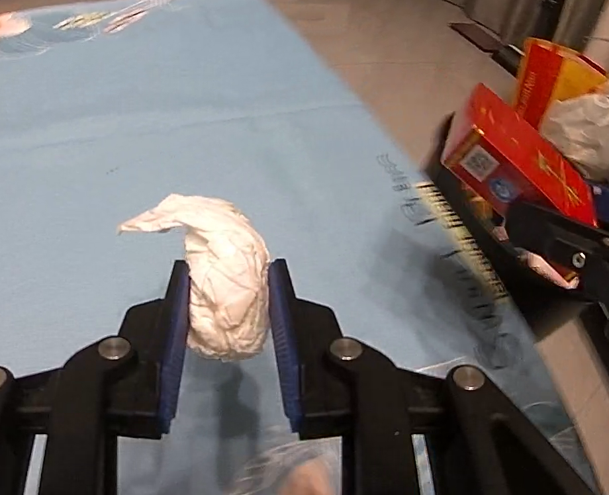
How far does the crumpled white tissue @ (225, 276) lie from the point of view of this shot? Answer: 0.112 metres
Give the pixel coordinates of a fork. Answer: This photo doesn't show any fork.
